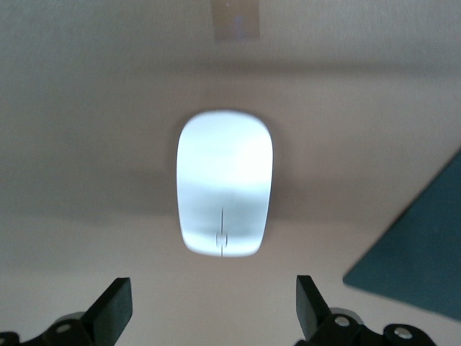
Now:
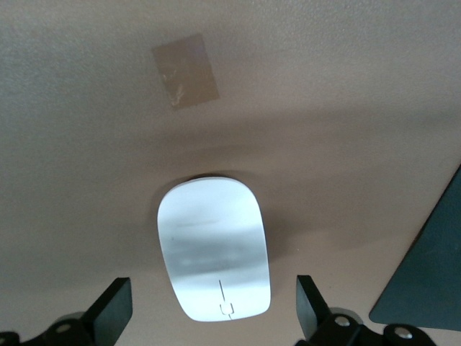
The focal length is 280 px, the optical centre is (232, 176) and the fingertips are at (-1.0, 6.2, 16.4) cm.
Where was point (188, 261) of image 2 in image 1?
[199, 186]
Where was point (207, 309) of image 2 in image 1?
[203, 237]
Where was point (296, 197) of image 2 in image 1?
[308, 154]
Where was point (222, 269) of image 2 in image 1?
[227, 201]
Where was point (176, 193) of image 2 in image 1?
[200, 121]
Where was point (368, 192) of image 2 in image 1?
[371, 160]
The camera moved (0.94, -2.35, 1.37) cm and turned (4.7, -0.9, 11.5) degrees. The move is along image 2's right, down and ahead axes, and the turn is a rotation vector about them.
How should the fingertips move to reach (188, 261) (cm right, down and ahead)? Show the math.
In image 1: (199, 186)
Lens distortion: small
Without the rotation = (199, 186) rotated by (-4.7, 0.9, -11.5) degrees = (208, 215)
Disparity in y = 215 - 261 = -46 px
Pixels from centre = 215 - 176 = 39 px
Depth = (focal length * move down - pixels from centre * move ahead) / disparity = (280 * (-2.35) - 39 * 1.37) / (-46) = (-658 - 53.43) / (-46) = -711.43 / (-46) = 15.5 cm
Right of the camera = (x - centre x) * depth / focal length = (188 - 232) * 15.5 / 280 = -2.4 cm
Down from the camera = (y - centre y) * depth / focal length = (261 - 176) * 15.5 / 280 = 4.7 cm
Offset = (right, down, depth) - fingertips = (-2.4, 4.7, 15.5) - (-1.0, 6.2, 16.4) = (-1.4, -1.5, -0.9) cm
Between the fingers? maybe
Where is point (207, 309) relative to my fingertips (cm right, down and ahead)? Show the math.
In image 1: (203, 237)
Lens distortion: small
Without the rotation = (203, 237) rotated by (-4.7, 0.9, -11.5) degrees = (222, 266)
Disparity in y = 266 - 309 = -43 px
Pixels from centre = 266 - 176 = 90 px
Depth = (focal length * move down - pixels from centre * move ahead) / disparity = (280 * (-2.35) - 90 * 1.37) / (-43) = (-658 - 123.3) / (-43) = -781.3 / (-43) = 18.2 cm
Right of the camera = (x - centre x) * depth / focal length = (207 - 232) * 18.2 / 280 = -1.6 cm
Down from the camera = (y - centre y) * depth / focal length = (309 - 176) * 18.2 / 280 = 8.6 cm
Offset = (right, down, depth) - fingertips = (-1.6, 8.6, 18.2) - (-1.0, 6.2, 16.4) = (-0.6, 2.4, 1.8) cm
Between the fingers? no
